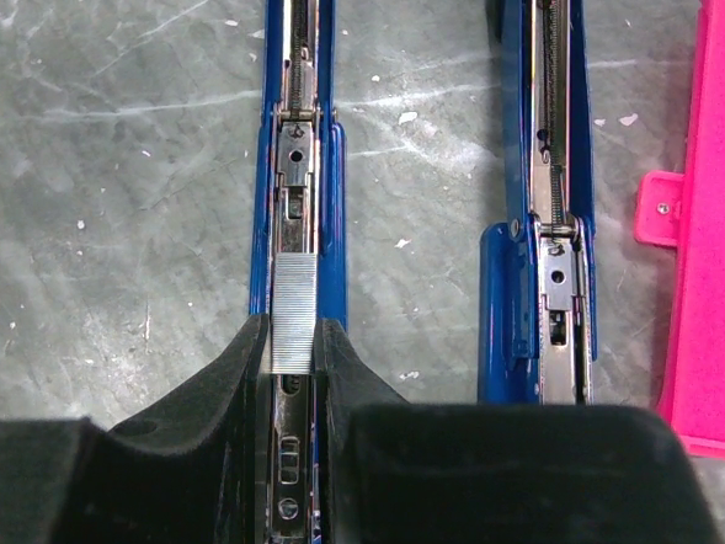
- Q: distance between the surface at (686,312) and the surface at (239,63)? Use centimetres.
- About 18.2cm, straight-line.
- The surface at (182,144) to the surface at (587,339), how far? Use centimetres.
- Looks like 15.7cm.
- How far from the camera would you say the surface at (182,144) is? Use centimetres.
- It's about 19.9cm away.
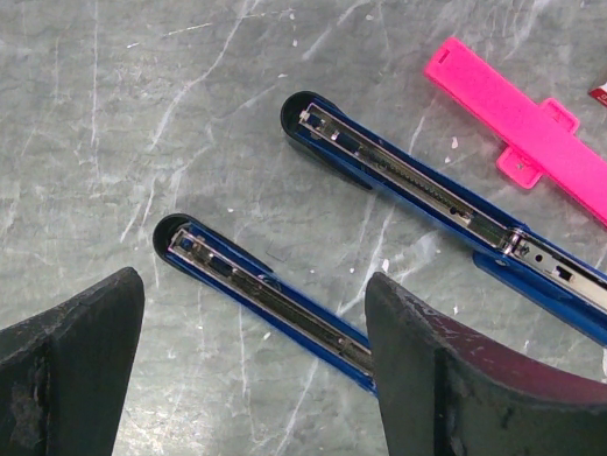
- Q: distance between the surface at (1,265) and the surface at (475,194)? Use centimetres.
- About 28.0cm, straight-line.
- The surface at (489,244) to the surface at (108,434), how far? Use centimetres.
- Looks like 22.0cm.
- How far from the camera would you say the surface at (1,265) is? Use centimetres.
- It's about 28.1cm away.
